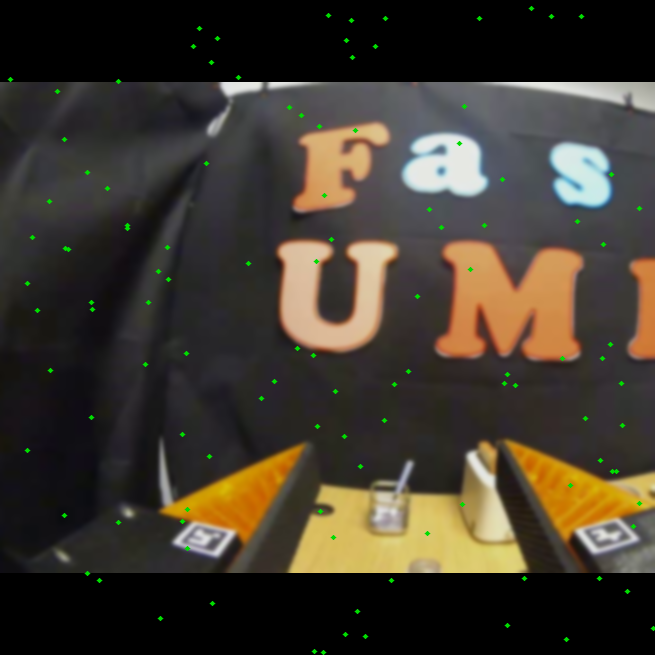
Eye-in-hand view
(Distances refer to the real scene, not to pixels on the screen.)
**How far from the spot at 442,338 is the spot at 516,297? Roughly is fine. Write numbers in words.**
two hundred five millimetres

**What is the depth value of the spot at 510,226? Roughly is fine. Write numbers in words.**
seven hundred eighty-five millimetres

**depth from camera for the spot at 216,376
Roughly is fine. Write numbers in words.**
nine hundred fifteen millimetres

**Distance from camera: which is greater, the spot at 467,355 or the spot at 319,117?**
the spot at 319,117

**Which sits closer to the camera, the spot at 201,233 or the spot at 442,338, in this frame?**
the spot at 442,338

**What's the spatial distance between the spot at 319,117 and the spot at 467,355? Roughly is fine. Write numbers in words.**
nine hundred twenty-five millimetres

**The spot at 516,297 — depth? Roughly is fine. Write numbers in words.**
seven hundred fifty millimetres

